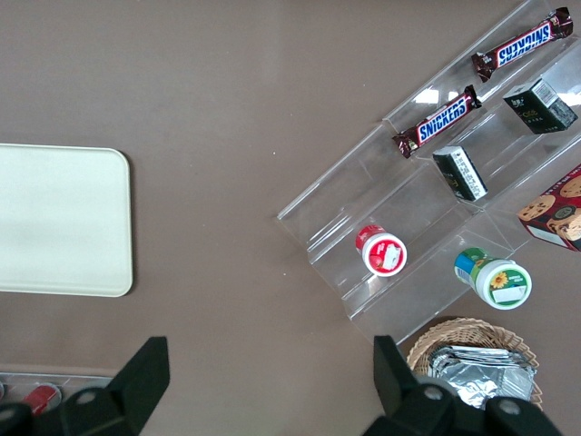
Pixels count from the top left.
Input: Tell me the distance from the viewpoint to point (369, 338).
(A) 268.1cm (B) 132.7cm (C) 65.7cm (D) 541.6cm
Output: (C) 65.7cm
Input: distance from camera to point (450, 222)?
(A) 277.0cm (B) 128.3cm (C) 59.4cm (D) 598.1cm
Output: (C) 59.4cm
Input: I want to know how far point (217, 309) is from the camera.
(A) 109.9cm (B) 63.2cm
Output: (B) 63.2cm
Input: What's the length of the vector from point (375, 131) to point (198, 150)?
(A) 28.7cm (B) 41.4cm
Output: (A) 28.7cm
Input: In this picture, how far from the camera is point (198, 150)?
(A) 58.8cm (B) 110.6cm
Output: (A) 58.8cm
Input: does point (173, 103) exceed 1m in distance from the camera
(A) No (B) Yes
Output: (A) No
